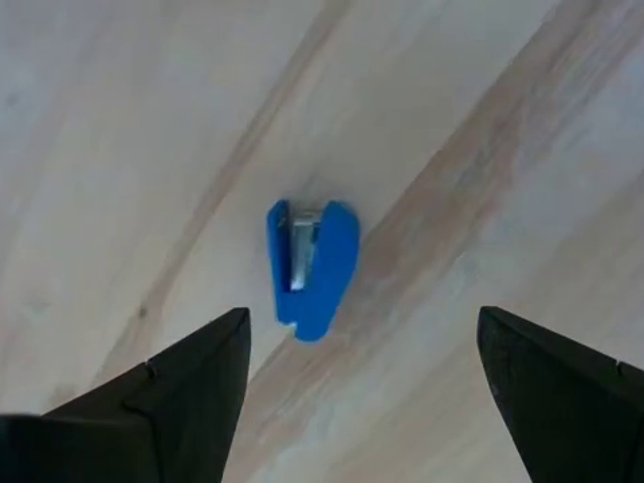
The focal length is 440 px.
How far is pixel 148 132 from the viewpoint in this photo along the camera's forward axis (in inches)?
5.31

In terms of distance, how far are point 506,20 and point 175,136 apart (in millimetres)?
99

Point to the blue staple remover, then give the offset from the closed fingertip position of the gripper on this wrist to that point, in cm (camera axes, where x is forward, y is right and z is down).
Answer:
[313,266], offset (2.3, -1.3, -1.3)

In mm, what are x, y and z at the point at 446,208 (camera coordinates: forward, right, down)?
(132, 38, -10)

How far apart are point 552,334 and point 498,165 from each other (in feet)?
0.184

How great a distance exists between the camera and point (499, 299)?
14.1cm

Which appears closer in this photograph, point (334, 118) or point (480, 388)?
point (334, 118)

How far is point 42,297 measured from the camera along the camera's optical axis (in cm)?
16.6

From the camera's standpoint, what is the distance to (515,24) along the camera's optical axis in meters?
0.111

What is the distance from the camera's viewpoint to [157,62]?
12.6 cm

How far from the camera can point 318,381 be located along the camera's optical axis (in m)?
0.164

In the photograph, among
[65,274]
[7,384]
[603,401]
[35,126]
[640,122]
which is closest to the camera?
[603,401]

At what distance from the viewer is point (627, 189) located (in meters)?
0.122

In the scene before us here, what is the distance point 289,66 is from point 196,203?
52 millimetres

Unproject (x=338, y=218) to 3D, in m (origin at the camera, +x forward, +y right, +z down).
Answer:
(0.130, 0.005, -0.007)

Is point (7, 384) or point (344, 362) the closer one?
point (344, 362)

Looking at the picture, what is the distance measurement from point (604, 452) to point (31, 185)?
0.173 metres

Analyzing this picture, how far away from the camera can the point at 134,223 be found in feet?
0.486
